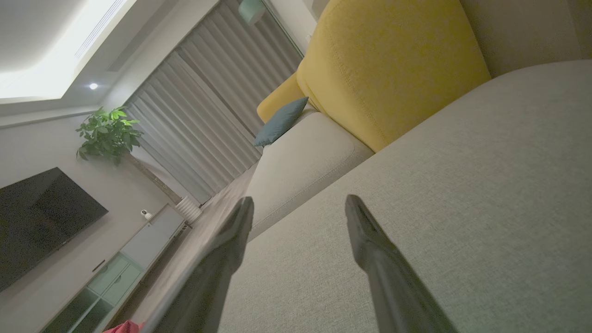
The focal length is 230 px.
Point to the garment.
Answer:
(122,327)

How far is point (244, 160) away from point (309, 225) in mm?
3739

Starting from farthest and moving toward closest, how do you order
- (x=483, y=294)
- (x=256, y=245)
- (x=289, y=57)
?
(x=289, y=57), (x=256, y=245), (x=483, y=294)

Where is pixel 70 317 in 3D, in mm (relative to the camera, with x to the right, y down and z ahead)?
(-1743, 1023, 1654)

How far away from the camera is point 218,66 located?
3438mm

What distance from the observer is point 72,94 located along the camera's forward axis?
2916 mm

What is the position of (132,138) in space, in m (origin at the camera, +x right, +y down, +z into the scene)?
(-2.229, -0.633, 3.063)

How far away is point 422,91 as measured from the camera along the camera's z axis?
0.52 metres

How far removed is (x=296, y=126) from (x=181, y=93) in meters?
2.88

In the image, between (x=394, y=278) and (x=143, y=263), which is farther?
(x=143, y=263)

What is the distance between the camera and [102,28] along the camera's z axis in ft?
7.95

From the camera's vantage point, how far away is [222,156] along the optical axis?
155.59 inches

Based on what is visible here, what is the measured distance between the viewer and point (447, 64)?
0.50m

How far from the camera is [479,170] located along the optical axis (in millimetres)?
252

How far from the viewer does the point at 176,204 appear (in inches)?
135.40

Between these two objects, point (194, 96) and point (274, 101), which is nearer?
point (274, 101)

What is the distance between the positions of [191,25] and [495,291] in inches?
162.62

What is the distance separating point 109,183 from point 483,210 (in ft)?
12.33
